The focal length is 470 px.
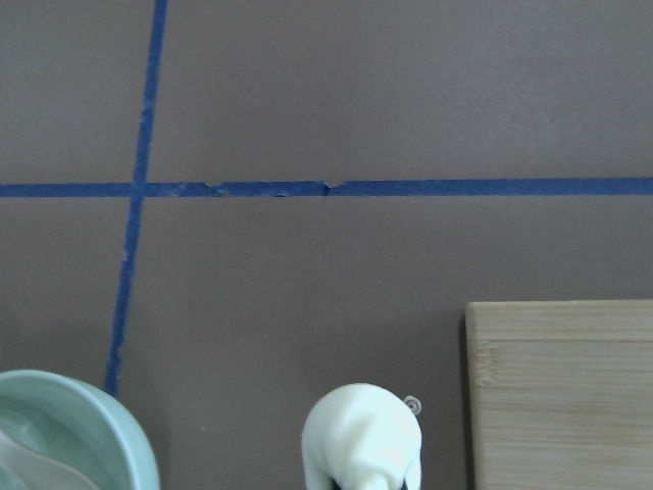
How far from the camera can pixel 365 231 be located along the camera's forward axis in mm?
284

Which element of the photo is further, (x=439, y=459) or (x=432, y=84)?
(x=432, y=84)

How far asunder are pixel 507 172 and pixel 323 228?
0.113 m

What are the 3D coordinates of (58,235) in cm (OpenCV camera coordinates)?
(-18.3, -0.6, 32.1)

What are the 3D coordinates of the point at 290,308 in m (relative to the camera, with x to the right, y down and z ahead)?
(-0.022, 0.039, 0.283)

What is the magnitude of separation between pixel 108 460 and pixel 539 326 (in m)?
0.249

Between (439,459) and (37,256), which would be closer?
(439,459)

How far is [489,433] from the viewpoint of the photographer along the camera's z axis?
0.232 m

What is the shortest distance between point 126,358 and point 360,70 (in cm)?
23.6

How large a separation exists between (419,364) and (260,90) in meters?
0.203

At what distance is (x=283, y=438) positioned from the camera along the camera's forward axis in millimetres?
268

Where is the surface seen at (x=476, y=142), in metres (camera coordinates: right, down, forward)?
(0.090, -0.061, 0.284)

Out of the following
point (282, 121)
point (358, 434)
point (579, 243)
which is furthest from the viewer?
point (282, 121)

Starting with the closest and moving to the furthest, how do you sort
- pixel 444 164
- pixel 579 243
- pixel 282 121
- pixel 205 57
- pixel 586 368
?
pixel 586 368
pixel 579 243
pixel 444 164
pixel 282 121
pixel 205 57

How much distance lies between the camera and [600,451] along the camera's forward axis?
0.222m

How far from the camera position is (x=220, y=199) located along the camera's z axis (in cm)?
30.5

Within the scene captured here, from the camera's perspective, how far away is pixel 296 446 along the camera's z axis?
0.266m

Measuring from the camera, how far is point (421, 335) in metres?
0.265

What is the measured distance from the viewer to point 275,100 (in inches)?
12.34

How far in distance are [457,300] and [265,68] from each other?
197 mm

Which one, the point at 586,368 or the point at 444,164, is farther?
the point at 444,164

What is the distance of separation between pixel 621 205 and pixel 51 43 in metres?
0.408

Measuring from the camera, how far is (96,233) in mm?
316
